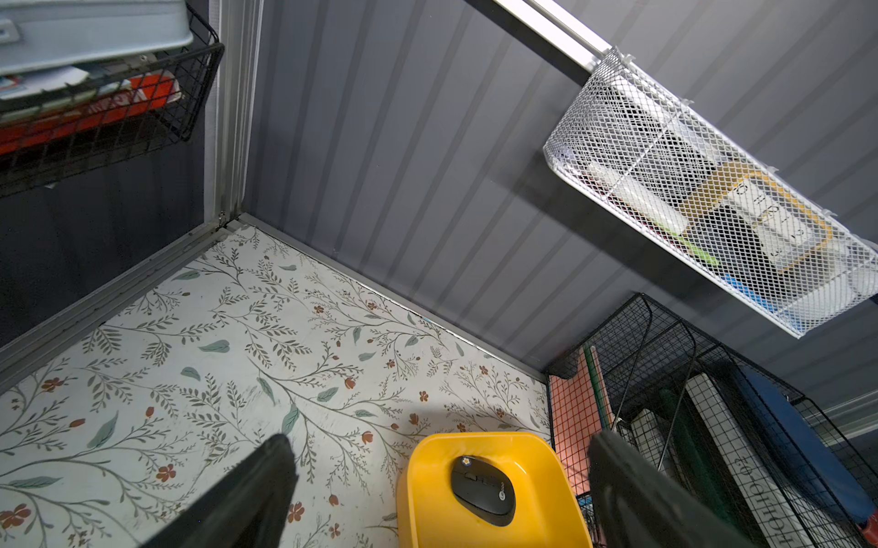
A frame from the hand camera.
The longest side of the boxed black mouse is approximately 9.1 cm.
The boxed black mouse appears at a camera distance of 39.9 cm.
